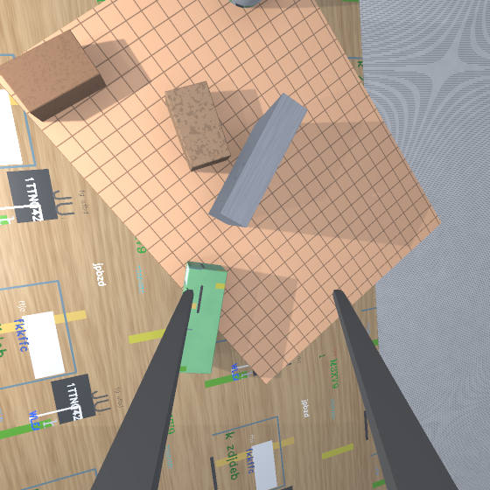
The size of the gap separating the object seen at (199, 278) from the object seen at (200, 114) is 117 millimetres.
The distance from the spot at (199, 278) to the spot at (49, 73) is 269 millimetres.
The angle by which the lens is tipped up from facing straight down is 15°.
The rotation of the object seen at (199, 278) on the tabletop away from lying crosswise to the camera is 80°.
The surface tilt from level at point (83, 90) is 90°.
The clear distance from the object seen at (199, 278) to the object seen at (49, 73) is 228 millimetres.
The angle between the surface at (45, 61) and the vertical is 90°.
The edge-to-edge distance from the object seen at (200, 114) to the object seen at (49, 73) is 68 millimetres.
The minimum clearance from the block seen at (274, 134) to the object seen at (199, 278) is 57 millimetres.
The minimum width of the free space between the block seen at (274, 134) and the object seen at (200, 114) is 12 millimetres.
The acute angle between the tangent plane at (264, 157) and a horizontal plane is 0°.
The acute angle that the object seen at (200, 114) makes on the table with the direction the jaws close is 71°.
